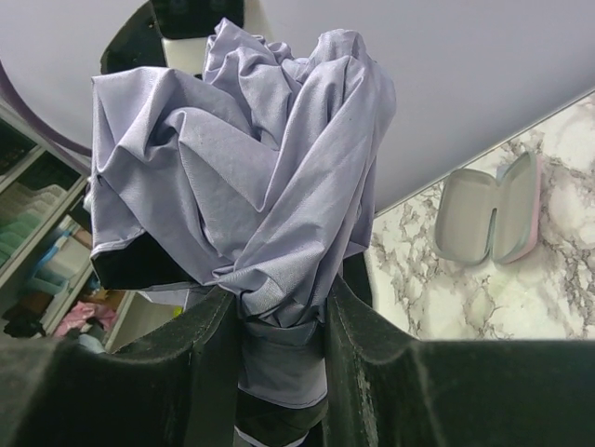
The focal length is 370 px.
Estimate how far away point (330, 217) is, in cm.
10.5
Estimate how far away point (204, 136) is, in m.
0.107
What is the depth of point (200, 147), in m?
0.107
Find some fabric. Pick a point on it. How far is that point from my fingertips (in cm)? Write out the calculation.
Where the fingertips would meet: at (285, 273), depth ≈ 14.9 cm
Fabric: at (243, 168), depth ≈ 10.7 cm
Ahead = object depth - fingertip depth = 10.7 - 14.9 = -4.2 cm
Right of the fingertips ≈ -1.1 cm
Down from the fingertips ≈ -3.6 cm
Distance = sqrt(ahead^2 + right^2 + down^2) = sqrt((-4.2)^2 + (-1.1)^2 + (-3.6)^2) = 5.6 cm
